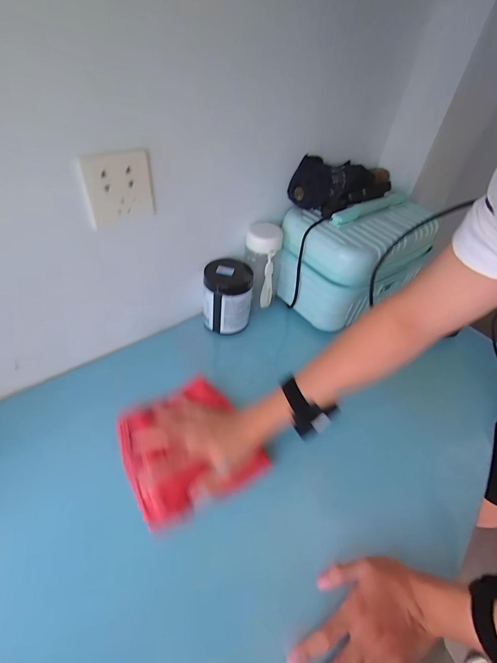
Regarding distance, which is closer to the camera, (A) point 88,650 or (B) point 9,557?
(A) point 88,650

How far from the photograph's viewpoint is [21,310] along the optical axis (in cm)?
48.3

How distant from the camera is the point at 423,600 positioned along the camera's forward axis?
33.5 cm

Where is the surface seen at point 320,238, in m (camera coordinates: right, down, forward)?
(0.123, -0.159, 0.553)

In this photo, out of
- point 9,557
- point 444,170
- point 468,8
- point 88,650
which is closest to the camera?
point 88,650

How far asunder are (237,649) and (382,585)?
0.23 metres

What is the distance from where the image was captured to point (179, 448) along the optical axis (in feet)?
1.45

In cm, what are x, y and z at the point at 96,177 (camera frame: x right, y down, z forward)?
(-18.3, -18.5, 39.1)

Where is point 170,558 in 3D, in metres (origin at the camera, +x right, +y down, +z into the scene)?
(-0.127, 0.369, 0.528)

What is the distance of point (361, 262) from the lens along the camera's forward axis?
1.768 ft

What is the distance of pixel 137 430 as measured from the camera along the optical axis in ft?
1.54

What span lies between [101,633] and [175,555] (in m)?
0.13

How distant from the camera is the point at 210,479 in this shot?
0.42 metres

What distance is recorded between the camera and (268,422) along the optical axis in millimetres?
445

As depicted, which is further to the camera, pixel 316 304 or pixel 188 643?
pixel 316 304

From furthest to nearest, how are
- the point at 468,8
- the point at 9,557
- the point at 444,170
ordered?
the point at 444,170, the point at 468,8, the point at 9,557

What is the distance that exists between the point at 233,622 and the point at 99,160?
2.094ft

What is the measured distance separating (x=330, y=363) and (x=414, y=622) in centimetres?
28.2

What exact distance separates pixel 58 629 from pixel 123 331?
42.7 cm

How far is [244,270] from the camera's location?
591mm

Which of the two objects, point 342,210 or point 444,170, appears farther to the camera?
point 444,170

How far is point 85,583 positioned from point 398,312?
23.03 inches

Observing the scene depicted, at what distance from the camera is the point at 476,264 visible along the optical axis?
0.28 m
